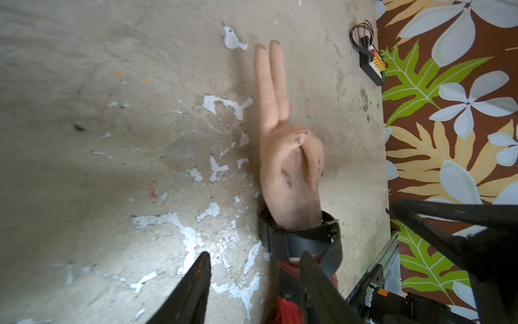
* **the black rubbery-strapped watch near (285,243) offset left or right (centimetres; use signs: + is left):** -2.5
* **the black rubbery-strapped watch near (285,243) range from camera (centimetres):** 16.1
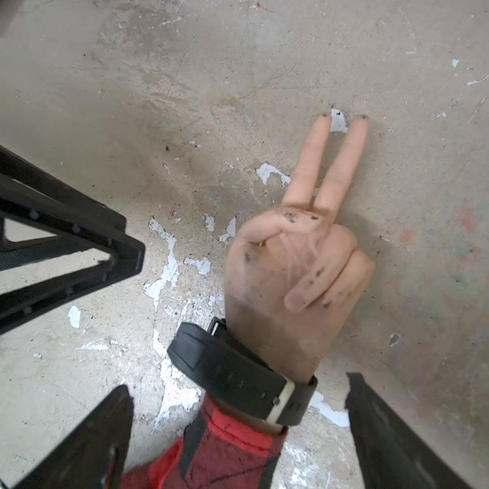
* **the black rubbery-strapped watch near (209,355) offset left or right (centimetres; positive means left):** 1.6
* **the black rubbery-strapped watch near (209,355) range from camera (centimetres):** 13.9
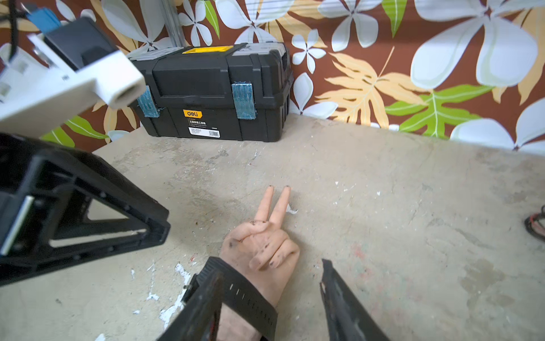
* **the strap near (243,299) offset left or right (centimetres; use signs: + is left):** 2.4
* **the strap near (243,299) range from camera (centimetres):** 15.5
